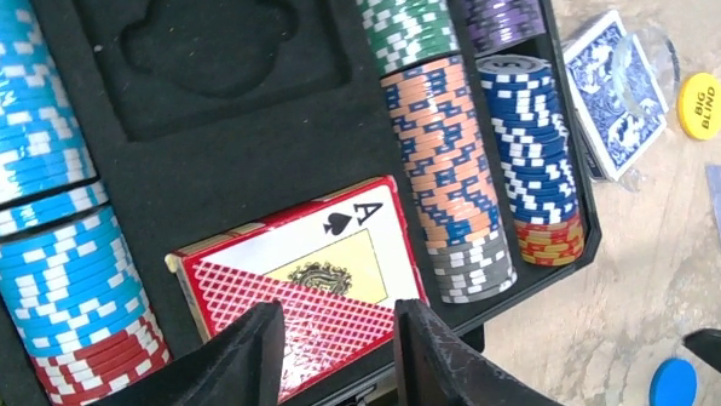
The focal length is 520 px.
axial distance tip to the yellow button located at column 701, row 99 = 250 millimetres
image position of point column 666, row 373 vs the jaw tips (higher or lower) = lower
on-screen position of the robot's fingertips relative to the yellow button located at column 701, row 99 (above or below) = below
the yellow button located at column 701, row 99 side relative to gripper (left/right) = right
